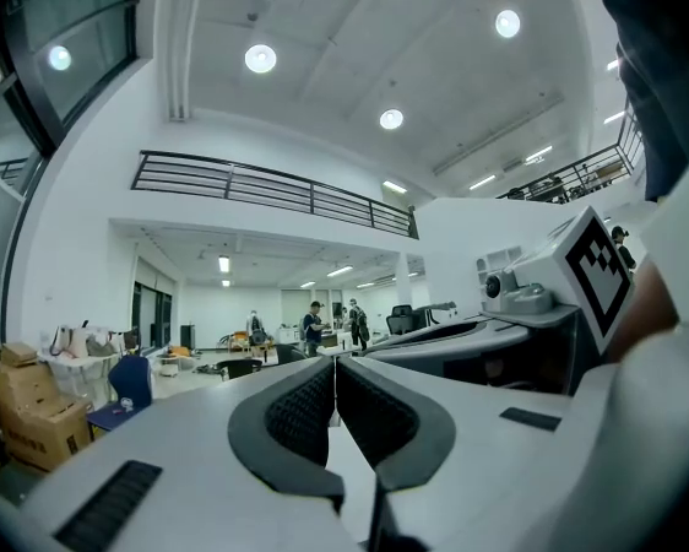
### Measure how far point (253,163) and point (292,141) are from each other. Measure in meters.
roughly 1.287 m

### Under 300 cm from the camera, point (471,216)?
no

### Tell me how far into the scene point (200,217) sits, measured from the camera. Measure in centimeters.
roughly 221.3 cm

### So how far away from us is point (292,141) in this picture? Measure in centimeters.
roughly 360.6 cm

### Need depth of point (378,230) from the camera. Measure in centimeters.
roughly 422.4 cm

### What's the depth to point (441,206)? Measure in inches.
roughly 177.6 in

